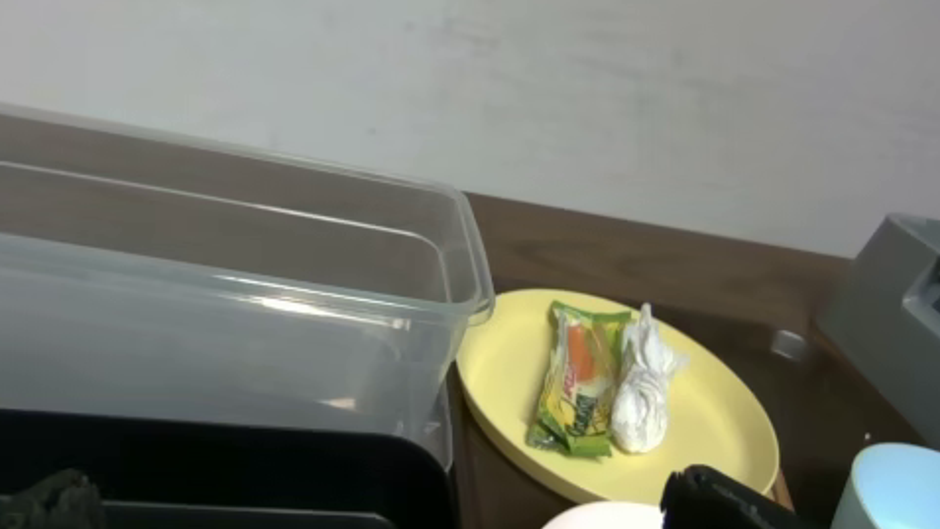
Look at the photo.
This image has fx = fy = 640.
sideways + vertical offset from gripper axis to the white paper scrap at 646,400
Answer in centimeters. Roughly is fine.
You'd move 15 cm to the right and 14 cm down.

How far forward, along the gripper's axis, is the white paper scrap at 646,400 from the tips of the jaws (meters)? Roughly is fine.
0.22 m or so.

